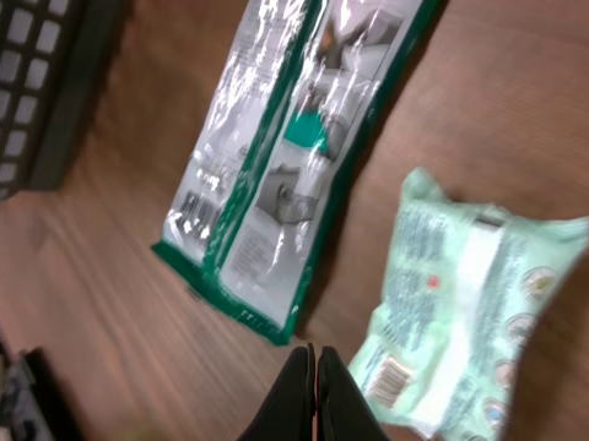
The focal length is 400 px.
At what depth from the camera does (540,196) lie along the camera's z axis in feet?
0.577

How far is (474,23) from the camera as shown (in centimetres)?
19.7

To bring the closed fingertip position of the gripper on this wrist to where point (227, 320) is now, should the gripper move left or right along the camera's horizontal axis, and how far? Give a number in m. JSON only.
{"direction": "left", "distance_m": 0.053}

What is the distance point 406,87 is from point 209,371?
239mm

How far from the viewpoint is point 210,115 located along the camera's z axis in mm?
290

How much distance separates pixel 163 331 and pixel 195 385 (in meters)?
0.054

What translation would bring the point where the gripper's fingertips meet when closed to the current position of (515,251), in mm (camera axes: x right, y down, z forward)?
(81, -22, 55)

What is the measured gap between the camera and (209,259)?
283mm

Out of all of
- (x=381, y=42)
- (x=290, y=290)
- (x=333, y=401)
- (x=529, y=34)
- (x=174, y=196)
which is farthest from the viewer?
(x=174, y=196)

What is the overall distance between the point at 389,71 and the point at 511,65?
5.9 centimetres

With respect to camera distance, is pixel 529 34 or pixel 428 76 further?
pixel 428 76

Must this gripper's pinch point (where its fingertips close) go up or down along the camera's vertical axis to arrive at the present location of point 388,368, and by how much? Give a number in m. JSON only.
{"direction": "down", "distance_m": 0.037}

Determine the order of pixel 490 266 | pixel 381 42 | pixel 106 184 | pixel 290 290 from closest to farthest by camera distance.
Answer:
pixel 490 266 → pixel 381 42 → pixel 290 290 → pixel 106 184

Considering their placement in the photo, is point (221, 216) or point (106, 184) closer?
point (221, 216)

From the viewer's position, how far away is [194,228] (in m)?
0.292

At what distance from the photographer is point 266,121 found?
0.261 m

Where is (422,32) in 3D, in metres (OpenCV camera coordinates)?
(0.069, -0.102, 0.210)

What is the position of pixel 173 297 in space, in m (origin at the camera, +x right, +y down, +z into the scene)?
(-0.097, 0.062, 0.327)

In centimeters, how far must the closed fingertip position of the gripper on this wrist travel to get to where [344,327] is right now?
14.3

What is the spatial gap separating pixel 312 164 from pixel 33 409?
390mm

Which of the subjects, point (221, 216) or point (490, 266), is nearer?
point (490, 266)

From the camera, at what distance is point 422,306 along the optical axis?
0.580ft

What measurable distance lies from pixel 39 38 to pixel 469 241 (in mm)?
396

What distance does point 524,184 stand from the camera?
0.591ft

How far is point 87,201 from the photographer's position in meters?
0.414

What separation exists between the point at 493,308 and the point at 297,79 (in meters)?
0.171

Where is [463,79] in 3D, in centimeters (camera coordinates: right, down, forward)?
(8.7, -7.3, 19.9)
